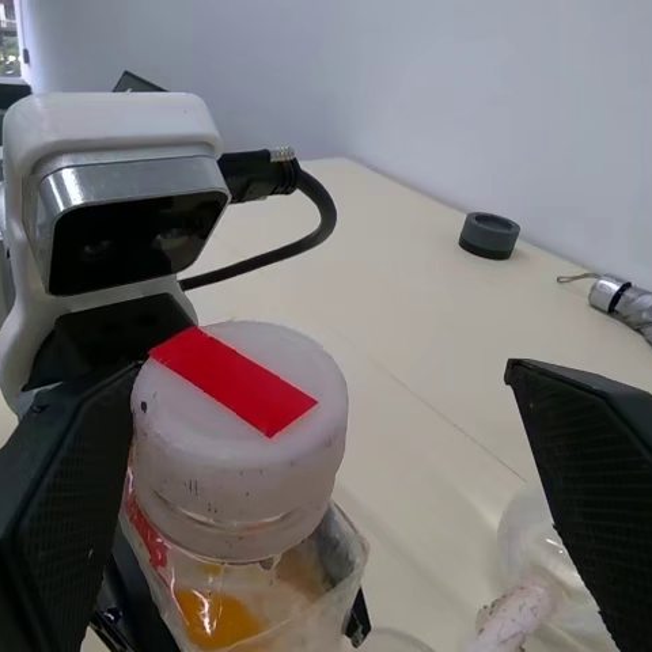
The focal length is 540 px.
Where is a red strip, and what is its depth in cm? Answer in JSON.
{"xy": [242, 386], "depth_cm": 9.8}
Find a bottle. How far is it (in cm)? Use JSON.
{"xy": [250, 557], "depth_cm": 9.7}
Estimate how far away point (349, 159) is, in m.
0.865
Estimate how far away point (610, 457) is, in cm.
7.2
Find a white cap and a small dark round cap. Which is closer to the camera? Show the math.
White cap: pixel (235, 495), depth ≈ 8.8 cm
Small dark round cap: pixel (489, 237), depth ≈ 60.0 cm
Compare the depths: 8.8 < 60.0
Closer to the camera: white cap
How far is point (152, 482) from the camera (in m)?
0.094
